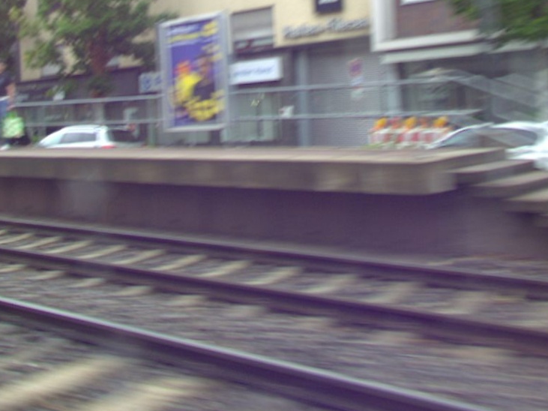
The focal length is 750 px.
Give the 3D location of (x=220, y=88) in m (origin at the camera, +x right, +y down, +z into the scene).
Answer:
(-0.88, -1.84, 12.02)

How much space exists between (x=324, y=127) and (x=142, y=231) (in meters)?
16.3

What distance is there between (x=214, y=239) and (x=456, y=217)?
327cm

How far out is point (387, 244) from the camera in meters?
8.81

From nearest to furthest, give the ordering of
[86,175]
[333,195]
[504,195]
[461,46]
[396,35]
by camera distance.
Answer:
1. [504,195]
2. [333,195]
3. [86,175]
4. [461,46]
5. [396,35]

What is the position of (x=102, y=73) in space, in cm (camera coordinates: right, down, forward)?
(-554, -413, 2353)

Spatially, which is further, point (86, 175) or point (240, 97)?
point (240, 97)

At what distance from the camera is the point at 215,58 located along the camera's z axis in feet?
39.4

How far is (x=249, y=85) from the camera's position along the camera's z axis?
11857 mm

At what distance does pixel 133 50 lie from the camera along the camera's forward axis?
75.3 ft

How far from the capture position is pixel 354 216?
29.9 ft

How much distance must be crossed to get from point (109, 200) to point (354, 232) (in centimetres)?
436

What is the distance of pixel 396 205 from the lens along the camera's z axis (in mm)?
8761

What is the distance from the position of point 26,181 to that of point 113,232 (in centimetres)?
399

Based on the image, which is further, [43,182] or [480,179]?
[43,182]

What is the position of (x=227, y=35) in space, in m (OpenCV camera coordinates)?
(-0.74, -2.65, 11.85)

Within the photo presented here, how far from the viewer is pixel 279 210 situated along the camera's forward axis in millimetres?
9735

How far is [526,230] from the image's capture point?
313 inches

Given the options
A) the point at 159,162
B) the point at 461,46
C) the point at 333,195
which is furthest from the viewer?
the point at 461,46

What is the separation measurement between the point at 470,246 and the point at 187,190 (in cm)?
416

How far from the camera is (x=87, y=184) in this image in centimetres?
1200

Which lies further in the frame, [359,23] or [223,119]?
[359,23]

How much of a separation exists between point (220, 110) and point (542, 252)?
5833mm
